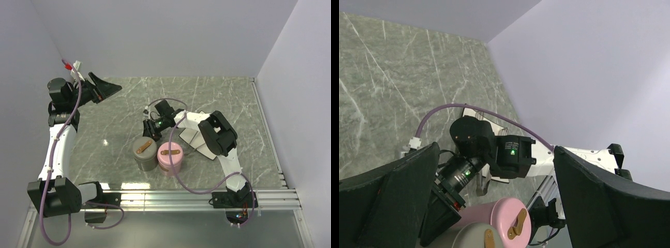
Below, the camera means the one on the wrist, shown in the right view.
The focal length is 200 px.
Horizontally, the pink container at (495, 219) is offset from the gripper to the left.
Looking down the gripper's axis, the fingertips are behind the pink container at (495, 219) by 2.6cm.
